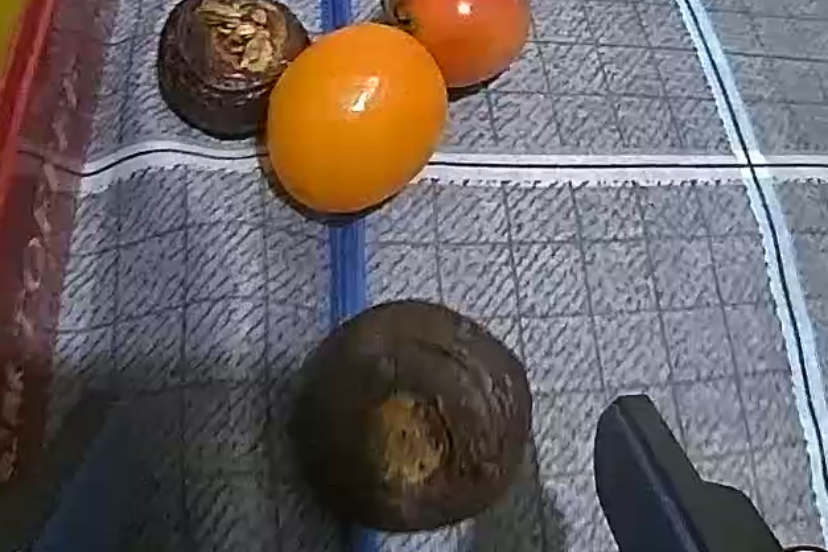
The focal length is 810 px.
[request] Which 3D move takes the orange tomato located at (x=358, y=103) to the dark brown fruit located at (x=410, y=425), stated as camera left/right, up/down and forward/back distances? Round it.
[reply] Right by 0.01 m, down by 0.05 m, back by 0.03 m
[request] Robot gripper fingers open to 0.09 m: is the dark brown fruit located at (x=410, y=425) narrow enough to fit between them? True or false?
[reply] True
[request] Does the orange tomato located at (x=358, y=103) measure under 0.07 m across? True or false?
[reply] True
